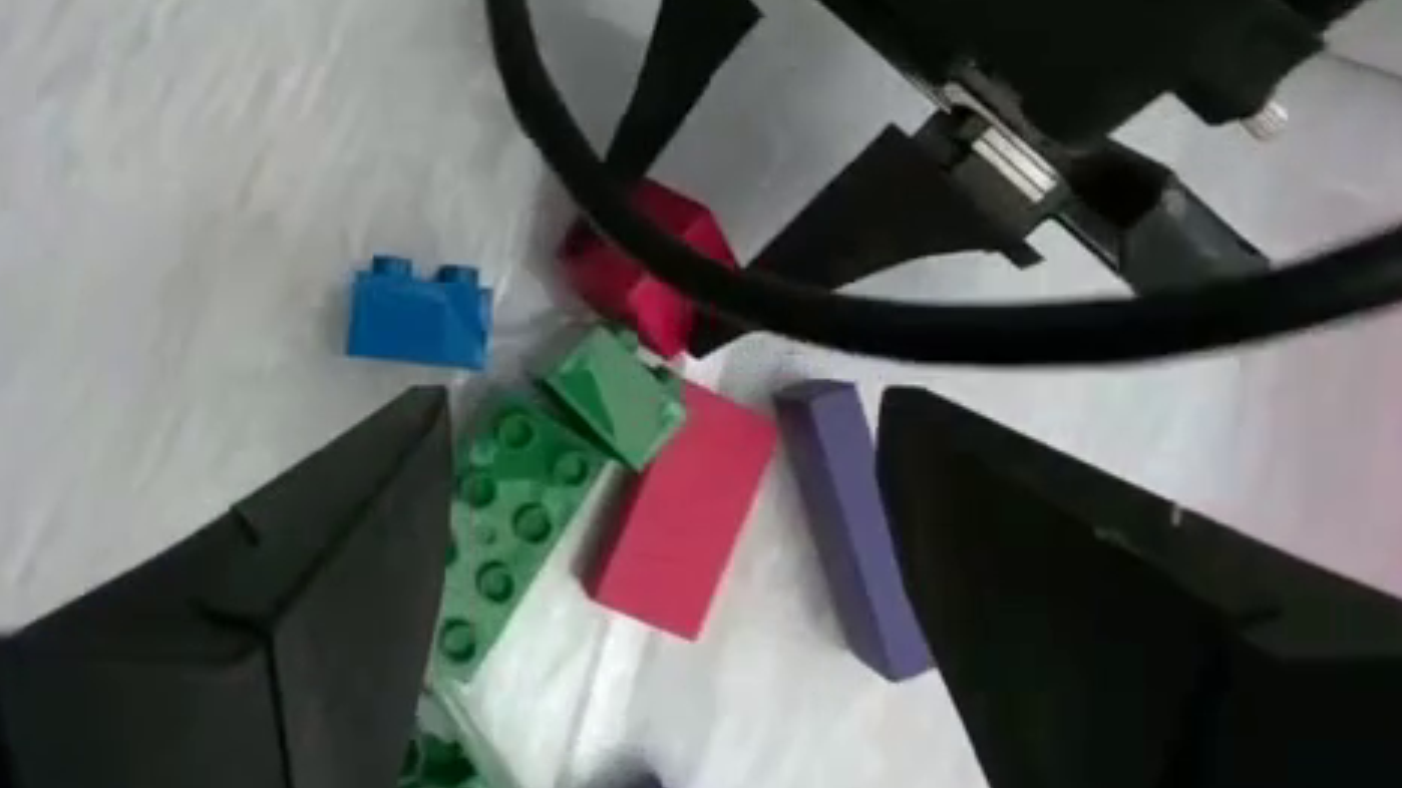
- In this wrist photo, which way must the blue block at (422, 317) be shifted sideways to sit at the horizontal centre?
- Right
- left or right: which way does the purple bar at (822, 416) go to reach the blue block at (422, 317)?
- Left
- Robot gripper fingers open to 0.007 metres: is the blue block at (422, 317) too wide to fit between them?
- Yes
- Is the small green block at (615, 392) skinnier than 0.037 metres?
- Yes
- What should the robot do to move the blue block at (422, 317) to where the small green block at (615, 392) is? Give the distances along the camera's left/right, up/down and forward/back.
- 0.044 metres to the right / 0.018 metres down / 0.009 metres forward
